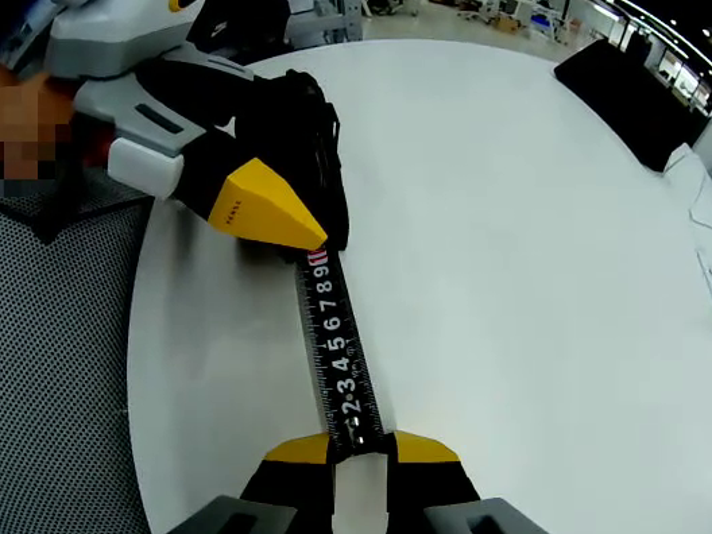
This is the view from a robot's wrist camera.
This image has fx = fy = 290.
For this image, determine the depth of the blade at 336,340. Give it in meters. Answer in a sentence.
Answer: The camera is 0.116 metres from the blade at 336,340.
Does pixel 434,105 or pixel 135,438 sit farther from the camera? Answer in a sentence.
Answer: That's pixel 434,105.
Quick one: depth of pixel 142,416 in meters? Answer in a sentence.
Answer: Its depth is about 0.126 metres.
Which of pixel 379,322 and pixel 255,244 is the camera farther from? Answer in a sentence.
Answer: Pixel 255,244, it's more distant.
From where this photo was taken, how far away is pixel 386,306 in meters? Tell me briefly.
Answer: Close to 0.151 metres.
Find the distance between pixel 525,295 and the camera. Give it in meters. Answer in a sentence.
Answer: I'd say 0.147 metres.
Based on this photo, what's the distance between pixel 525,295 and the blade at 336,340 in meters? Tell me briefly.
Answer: ~0.114 metres
